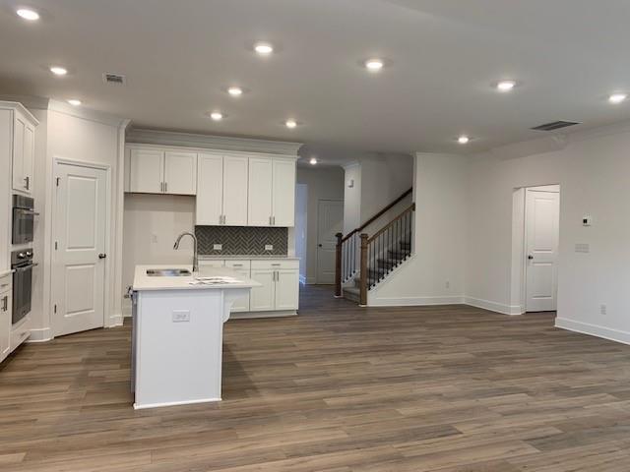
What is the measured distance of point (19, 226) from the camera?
4523 mm

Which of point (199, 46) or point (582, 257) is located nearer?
point (199, 46)

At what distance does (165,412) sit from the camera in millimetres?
3375

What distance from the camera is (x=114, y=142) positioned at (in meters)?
6.09

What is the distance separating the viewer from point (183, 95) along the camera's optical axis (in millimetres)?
5004

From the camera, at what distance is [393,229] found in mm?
9445

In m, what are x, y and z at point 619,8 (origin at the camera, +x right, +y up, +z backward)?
(1.80, 1.35, -2.85)

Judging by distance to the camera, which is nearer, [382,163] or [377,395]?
[377,395]

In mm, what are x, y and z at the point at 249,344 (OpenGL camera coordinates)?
(-728, -1209, -5359)

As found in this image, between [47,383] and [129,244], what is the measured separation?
3160mm

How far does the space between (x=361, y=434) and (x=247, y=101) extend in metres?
3.59

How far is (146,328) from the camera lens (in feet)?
11.3

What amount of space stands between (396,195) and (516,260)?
2.69 metres

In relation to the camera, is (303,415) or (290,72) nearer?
(303,415)

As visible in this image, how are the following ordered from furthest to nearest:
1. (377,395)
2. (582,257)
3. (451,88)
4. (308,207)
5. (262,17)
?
(308,207), (582,257), (451,88), (377,395), (262,17)

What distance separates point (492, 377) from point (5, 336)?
435 centimetres

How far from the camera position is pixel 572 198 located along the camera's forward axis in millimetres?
6594

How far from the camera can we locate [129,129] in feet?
21.8

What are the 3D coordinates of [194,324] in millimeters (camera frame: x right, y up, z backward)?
(-892, -659, -3564)

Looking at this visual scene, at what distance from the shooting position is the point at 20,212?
179 inches

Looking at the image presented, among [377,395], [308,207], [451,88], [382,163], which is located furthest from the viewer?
[308,207]

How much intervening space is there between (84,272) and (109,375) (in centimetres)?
196

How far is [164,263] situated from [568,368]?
17.2ft
